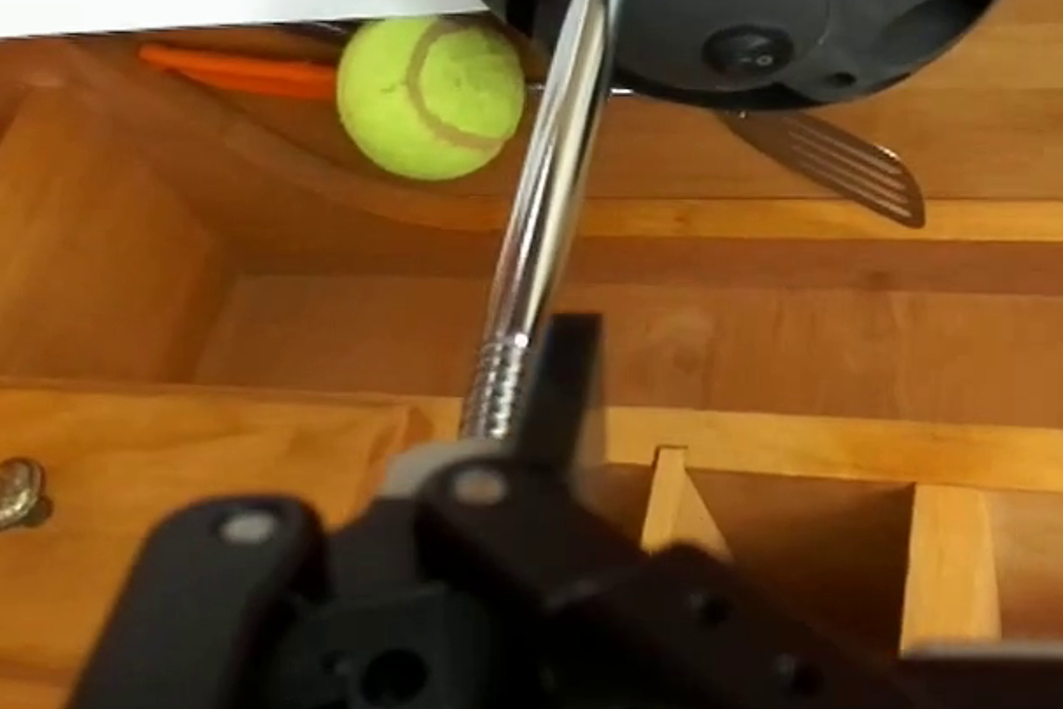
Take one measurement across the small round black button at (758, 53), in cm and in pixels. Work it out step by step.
Physical size ≈ 2.2 cm
Endpoints: (703, 53), (792, 53)
Size in the image = 792 − 703 = 89 px
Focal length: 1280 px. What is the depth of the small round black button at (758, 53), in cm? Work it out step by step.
Distance from the camera = focal length × physical size ÷ size in the image = 1280 × 2.2 ÷ 89 = 31.6 cm
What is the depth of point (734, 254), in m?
0.537
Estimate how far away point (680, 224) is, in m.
0.534
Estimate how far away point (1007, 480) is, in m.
0.333
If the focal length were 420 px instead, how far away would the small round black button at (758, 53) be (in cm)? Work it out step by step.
Distance from the camera = focal length × physical size ÷ size in the image = 420 × 2.2 ÷ 89 = 10.4 cm
